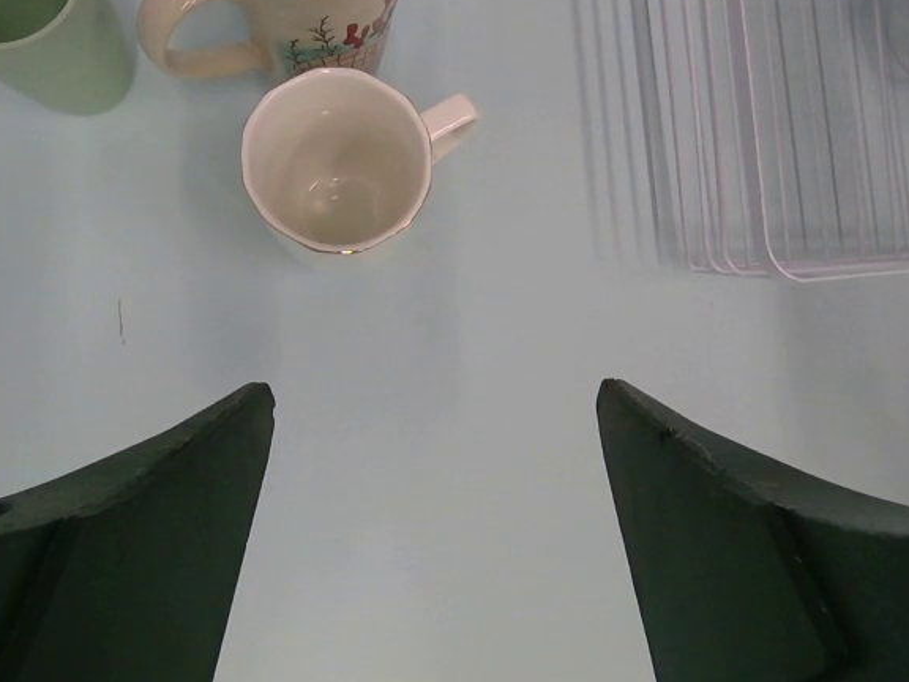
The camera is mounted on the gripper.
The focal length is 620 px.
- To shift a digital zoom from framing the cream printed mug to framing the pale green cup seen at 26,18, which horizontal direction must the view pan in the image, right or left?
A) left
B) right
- A)
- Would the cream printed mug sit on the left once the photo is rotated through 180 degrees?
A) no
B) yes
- A)
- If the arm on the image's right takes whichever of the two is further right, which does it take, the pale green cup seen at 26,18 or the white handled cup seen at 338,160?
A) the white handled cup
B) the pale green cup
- A)
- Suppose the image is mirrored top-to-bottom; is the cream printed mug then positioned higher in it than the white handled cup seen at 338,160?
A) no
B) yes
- A)
